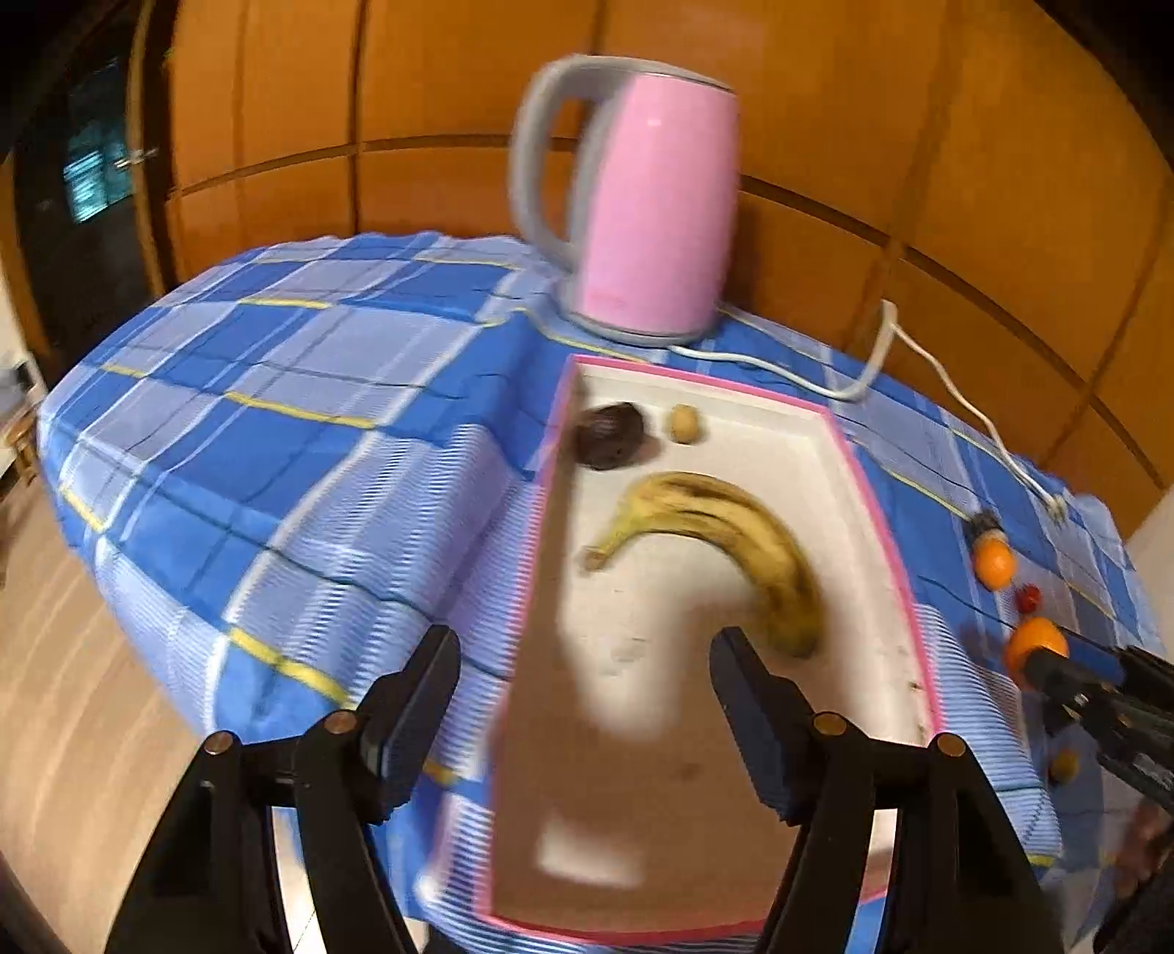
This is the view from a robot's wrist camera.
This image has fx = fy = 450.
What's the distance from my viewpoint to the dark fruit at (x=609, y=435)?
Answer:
22.7 centimeters or so.
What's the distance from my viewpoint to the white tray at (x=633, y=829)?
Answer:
13.4 centimeters or so.
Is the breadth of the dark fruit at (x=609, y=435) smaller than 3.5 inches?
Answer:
yes
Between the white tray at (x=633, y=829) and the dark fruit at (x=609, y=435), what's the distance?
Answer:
Close to 18.0 centimeters.
